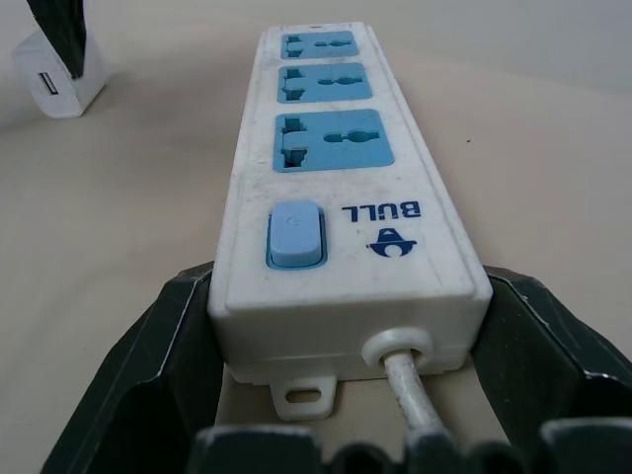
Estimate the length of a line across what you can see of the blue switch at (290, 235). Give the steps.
Real size ≈ 1.2 cm
Edge pixels: (268, 235), (324, 235)
Apparent size = 324 − 268 = 56 px
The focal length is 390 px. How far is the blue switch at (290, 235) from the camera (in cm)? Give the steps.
Depth = focal length × real size ÷ apparent size = 390 × 1.2 ÷ 56 = 8.4 cm
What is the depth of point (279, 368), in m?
0.08
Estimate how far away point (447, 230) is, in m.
0.08
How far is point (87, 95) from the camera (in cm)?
21.0
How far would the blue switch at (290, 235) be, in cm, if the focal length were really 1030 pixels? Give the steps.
Depth = focal length × real size ÷ apparent size = 1030 × 1.2 ÷ 56 = 22.1 cm
